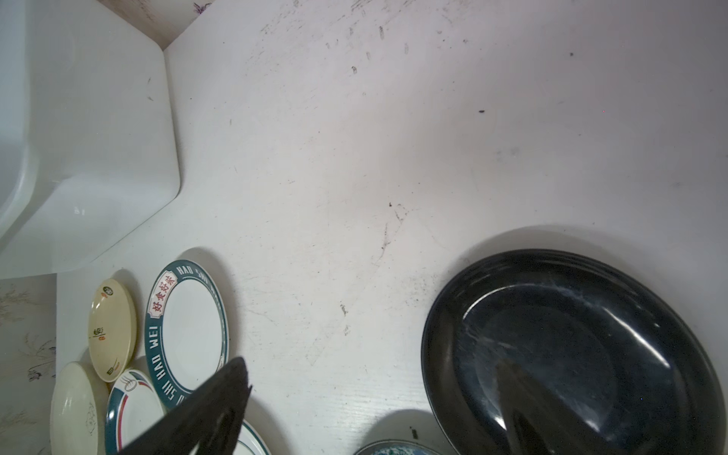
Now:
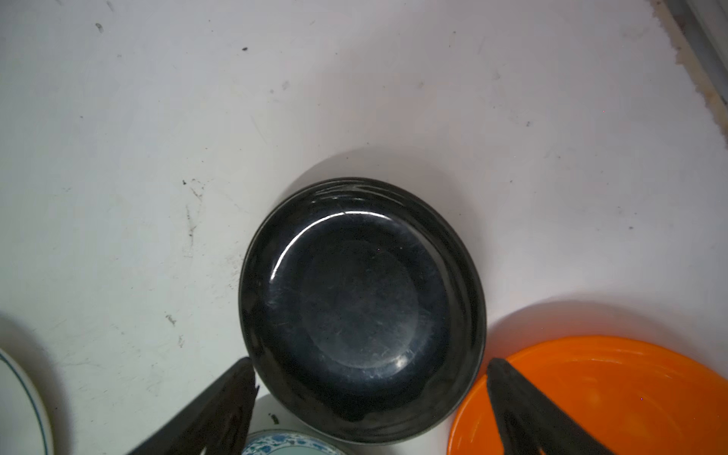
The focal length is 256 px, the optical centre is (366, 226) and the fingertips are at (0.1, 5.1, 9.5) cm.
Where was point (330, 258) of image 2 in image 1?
[522, 317]
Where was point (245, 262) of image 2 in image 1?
[443, 294]
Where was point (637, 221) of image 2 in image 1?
out of view
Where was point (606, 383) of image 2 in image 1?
out of view
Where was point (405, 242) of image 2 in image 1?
[617, 331]
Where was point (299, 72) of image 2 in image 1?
[533, 142]
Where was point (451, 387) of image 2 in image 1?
out of view
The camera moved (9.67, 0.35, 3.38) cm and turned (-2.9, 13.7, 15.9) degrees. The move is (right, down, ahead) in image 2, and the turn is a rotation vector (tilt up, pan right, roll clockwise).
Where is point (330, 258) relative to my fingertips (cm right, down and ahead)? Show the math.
In image 1: (522, 317)
Lens distortion: small
Corrected for the turn = (522, 317) rotated by (2.9, -13.7, -15.9) degrees = (461, 261)
Shift in x = 461 - 330 = 131 px
Pixels from centre = 461 - 366 = 95 px
Depth = (focal length * move right - pixels from centre * move ahead) / shift = (256 * 9.67 - 95 * 3.38) / 131 = (2475.52 - 321.1) / 131 = 2154.42 / 131 = 16.4 cm
Right of the camera = (x - centre x) * depth / focal length = (330 - 366) * 16.4 / 256 = -2.3 cm
Down from the camera = (y - centre y) * depth / focal length = (258 - 226) * 16.4 / 256 = 2.0 cm
From the fingertips = (right, down, depth) - fingertips = (-2.3, 2.0, 16.4) - (0.1, 5.1, 9.5) = (-2.4, -3.1, 6.9) cm
Is that point where the fingertips would close? no
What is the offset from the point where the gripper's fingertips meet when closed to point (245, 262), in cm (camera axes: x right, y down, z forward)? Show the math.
In image 1: (443, 294)
Lens distortion: small
Corrected for the turn = (443, 294) rotated by (2.9, -13.7, -15.9) degrees = (393, 263)
Shift in x = 393 - 245 = 148 px
Pixels from centre = 393 - 366 = 27 px
Depth = (focal length * move right - pixels from centre * move ahead) / shift = (256 * 9.67 - 27 * 3.38) / 148 = (2475.52 - 91.26) / 148 = 2384.26 / 148 = 16.1 cm
Right of the camera ~ -7.6 cm
Down from the camera ~ 2.1 cm
From the fingertips = (right, down, depth) - fingertips = (-7.6, 2.1, 16.1) - (0.1, 5.1, 9.5) = (-7.7, -3.0, 6.6) cm
Is that point where the fingertips would close? no
